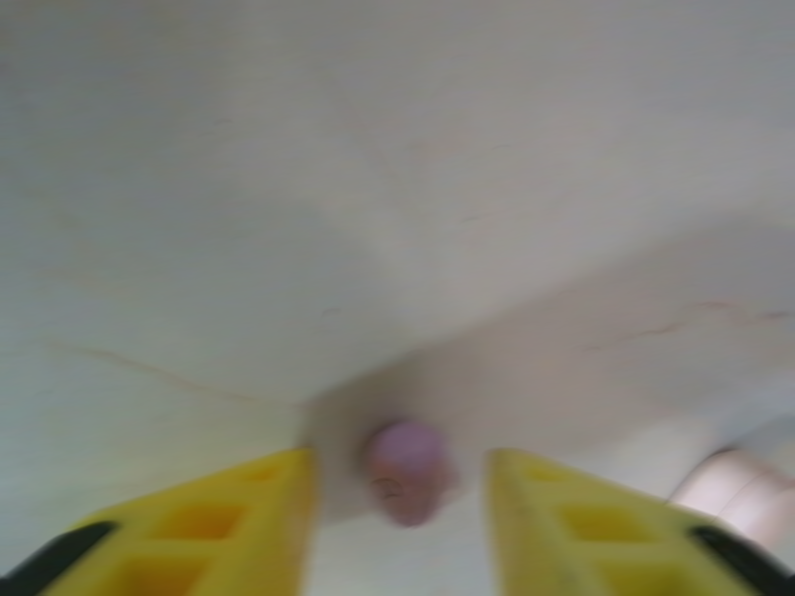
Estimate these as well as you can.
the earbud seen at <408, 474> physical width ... 1.6 cm.
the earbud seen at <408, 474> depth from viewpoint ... 8.9 cm.
